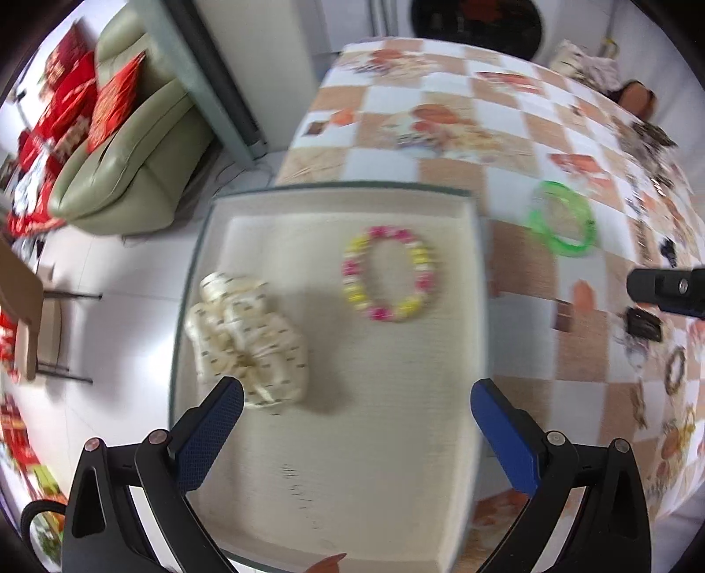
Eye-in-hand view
| larger camera distance the spot at pixel 421,305 or the spot at pixel 202,334 | The spot at pixel 421,305 |
| cream fabric scrunchie position in the image | 247,340 |
| the spot at pixel 340,243 distance from lens | 208 mm |
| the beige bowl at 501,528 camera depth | Not found |
| pixel of the table | 441,132 |
